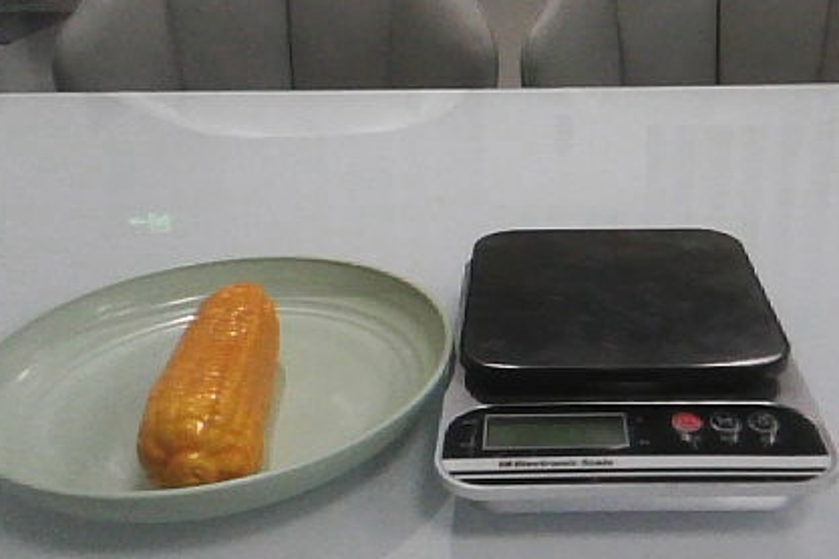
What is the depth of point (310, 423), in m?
0.413
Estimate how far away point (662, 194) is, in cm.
69.8
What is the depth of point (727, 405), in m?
0.392
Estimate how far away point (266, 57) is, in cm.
119.9
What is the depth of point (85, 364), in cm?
45.6
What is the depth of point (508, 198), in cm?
69.5
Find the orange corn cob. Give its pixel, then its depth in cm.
(210, 407), 35.1 cm
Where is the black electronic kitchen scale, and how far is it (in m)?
(618, 368), 0.394 m
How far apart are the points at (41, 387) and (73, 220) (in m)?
0.261
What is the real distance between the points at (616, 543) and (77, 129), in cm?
70.4
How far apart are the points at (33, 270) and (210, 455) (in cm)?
31.0
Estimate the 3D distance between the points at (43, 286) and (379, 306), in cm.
21.6
